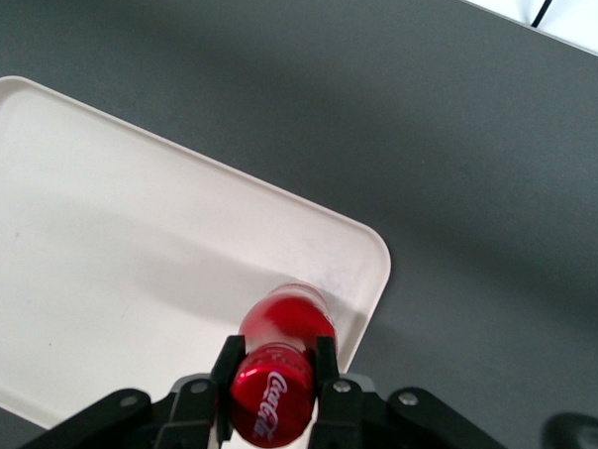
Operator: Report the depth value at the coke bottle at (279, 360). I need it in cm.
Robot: 12.0 cm
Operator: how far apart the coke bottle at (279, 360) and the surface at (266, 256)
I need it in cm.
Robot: 20.5 cm
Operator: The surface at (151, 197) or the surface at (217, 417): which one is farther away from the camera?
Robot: the surface at (151, 197)
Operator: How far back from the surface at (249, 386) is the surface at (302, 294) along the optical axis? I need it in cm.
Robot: 8.4 cm
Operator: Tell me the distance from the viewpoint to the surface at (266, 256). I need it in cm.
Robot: 32.4 cm
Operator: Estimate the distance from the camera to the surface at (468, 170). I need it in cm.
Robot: 31.4 cm
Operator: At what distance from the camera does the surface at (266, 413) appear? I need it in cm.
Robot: 11.6 cm
